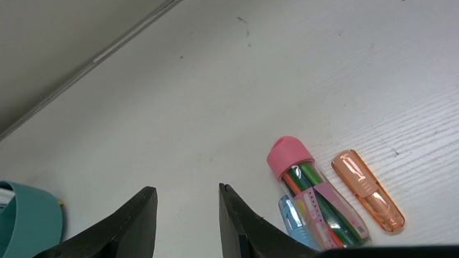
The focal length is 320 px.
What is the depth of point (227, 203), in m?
0.119
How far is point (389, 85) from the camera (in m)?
0.326
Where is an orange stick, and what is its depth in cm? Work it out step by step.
Location: (367, 191)
Opposite edges: (339, 154), (400, 231)
Apparent span = sqrt((400 - 339)**2 + (231 - 154)**2) = 98 px
Physical span ~ 8.6 cm
Distance from the camera = focal length * physical span / apparent span = 320 * 8.6 / 98 = 28.1 cm
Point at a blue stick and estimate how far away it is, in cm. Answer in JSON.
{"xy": [295, 222], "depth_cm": 32.0}
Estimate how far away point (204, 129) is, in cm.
43.9
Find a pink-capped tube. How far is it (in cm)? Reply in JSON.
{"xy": [312, 189], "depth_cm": 29.5}
